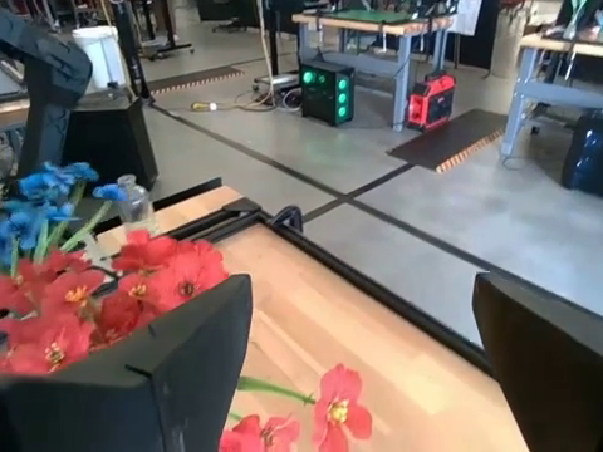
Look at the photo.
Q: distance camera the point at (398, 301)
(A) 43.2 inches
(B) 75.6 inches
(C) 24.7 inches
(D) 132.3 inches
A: C
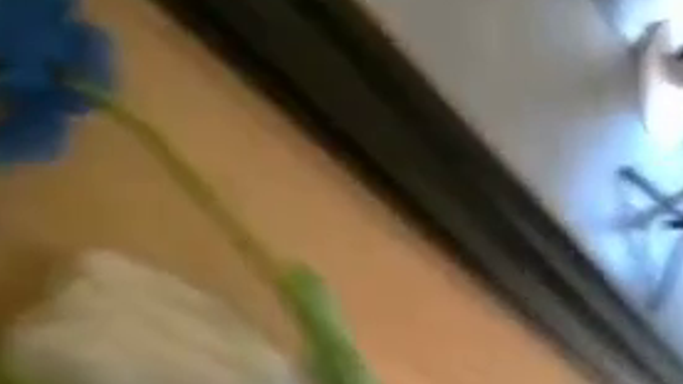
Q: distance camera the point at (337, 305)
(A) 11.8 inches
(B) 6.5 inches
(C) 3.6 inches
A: B
